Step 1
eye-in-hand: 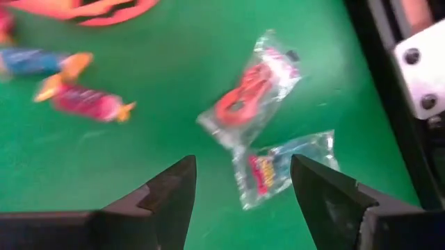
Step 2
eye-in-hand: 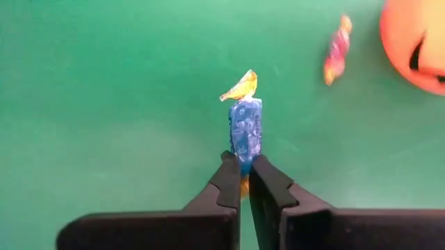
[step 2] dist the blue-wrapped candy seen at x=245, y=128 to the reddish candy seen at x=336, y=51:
14 cm.
